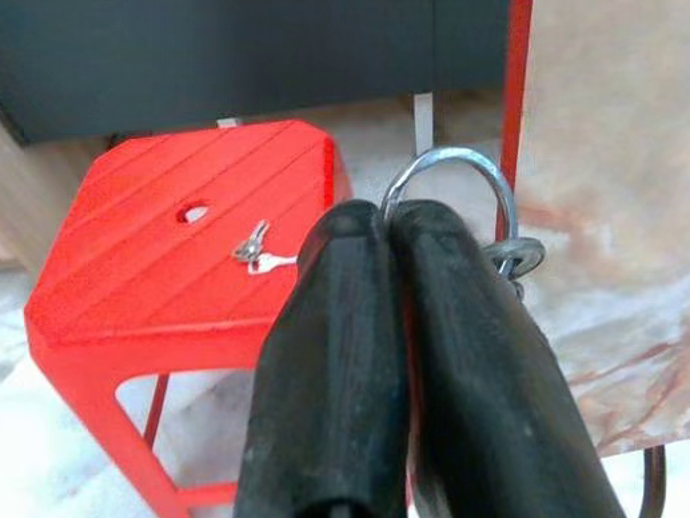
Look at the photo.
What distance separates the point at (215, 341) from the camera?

I'd say 450 mm.

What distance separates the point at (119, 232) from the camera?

I'd say 560 mm.

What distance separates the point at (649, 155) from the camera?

I'd say 219 mm.

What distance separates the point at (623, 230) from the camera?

I'd say 246 mm.

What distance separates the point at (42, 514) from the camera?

I'd say 838 mm.

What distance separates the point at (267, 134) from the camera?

I'd say 646 mm.

